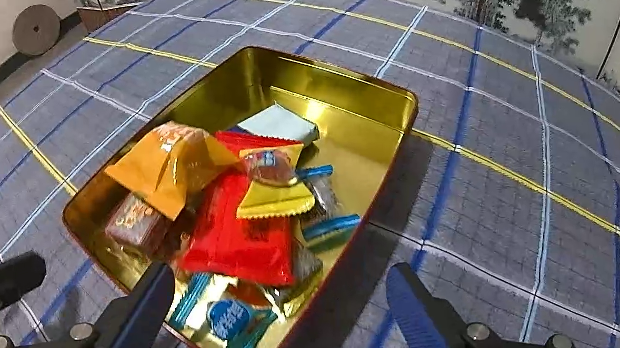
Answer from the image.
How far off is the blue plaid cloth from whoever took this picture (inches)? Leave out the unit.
8.0
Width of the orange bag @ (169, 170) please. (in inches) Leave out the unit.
2.2
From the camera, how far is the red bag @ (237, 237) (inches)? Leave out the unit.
6.9
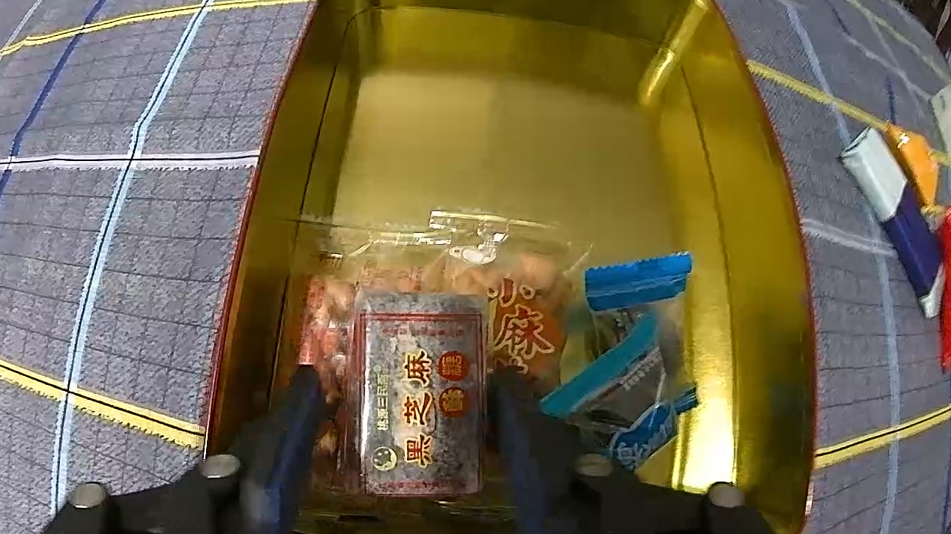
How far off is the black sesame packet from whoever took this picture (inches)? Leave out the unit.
4.2
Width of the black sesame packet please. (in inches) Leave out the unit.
1.3
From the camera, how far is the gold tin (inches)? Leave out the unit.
5.0
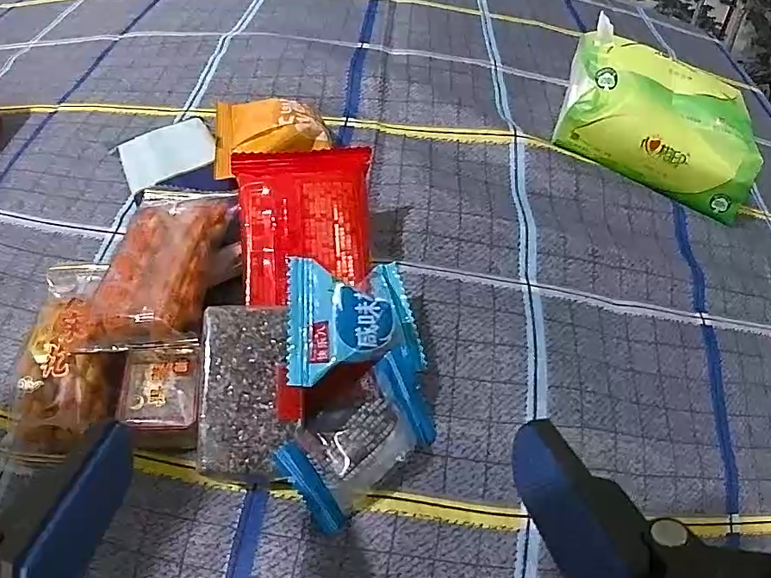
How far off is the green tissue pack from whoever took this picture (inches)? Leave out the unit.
10.1
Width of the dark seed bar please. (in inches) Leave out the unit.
1.0
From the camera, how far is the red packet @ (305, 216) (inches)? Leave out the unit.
8.6
